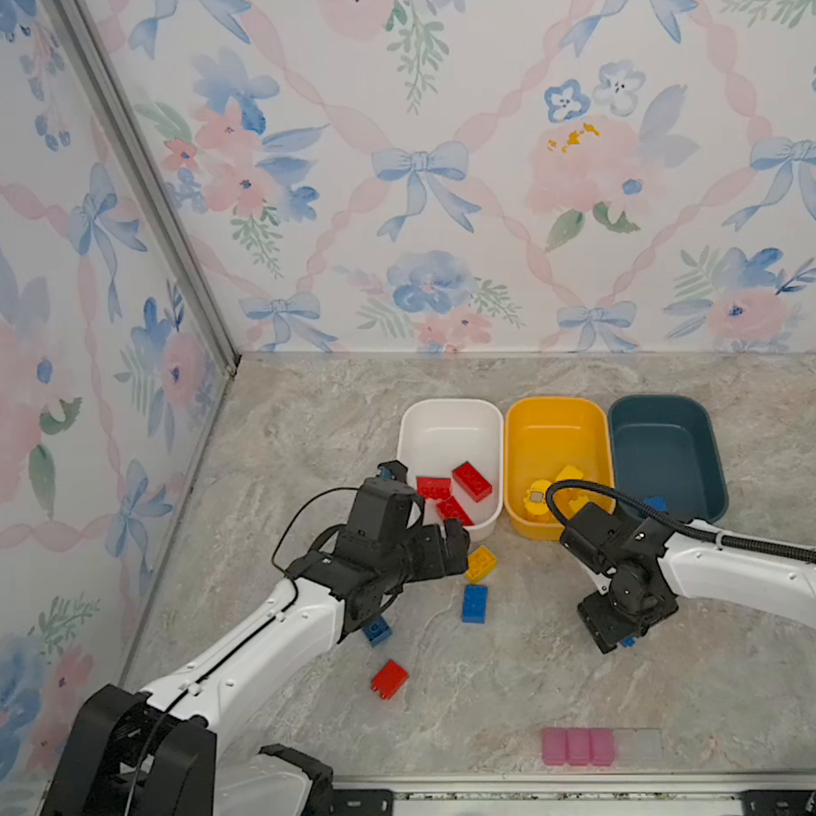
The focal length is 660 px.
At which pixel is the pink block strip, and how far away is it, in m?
(560, 746), 0.805 m
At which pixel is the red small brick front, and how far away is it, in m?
(390, 677), 0.863 m
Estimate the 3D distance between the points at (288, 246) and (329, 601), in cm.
70.1
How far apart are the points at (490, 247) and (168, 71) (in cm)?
50.5
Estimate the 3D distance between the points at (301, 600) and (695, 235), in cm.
82.7
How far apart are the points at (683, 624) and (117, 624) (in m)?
0.798
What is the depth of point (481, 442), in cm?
108.0
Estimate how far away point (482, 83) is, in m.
0.898
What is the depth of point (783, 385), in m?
1.197
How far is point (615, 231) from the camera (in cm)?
106.9
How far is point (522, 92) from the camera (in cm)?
90.4
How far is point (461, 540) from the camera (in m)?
0.800
